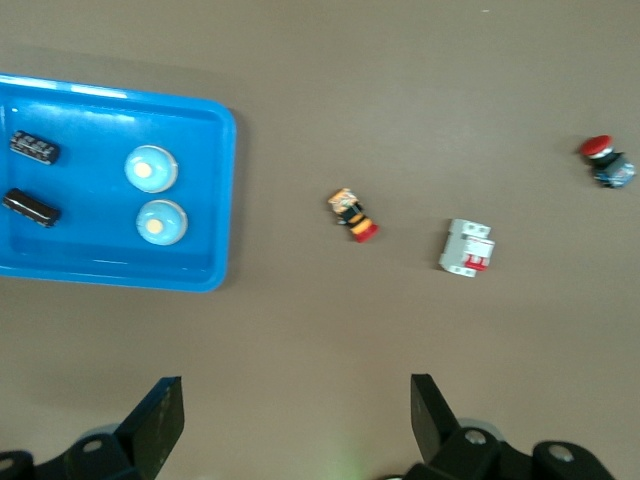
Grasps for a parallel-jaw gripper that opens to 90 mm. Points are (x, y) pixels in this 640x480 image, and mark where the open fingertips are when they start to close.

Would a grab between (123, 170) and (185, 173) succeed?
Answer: Yes

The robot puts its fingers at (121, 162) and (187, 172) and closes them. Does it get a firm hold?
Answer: Yes

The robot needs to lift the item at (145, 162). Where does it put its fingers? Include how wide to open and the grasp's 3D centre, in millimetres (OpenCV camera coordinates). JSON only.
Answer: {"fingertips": [[124, 163], [183, 177]], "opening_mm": 80, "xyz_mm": [-230, -97, 527]}

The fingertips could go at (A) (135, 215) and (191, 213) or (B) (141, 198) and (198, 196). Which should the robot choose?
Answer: A

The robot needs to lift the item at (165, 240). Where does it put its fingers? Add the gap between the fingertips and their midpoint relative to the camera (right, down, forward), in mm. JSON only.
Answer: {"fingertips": [[133, 219], [194, 219]], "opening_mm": 83, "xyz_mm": [-222, -31, 541]}

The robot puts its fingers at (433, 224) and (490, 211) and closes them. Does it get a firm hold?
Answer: No

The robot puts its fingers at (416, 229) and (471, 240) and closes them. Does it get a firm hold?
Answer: No

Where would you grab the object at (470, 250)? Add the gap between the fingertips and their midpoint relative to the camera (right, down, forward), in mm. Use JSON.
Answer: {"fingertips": [[443, 239], [493, 259]], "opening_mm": 84, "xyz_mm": [210, 12, 556]}

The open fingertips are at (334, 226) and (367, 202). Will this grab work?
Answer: Yes

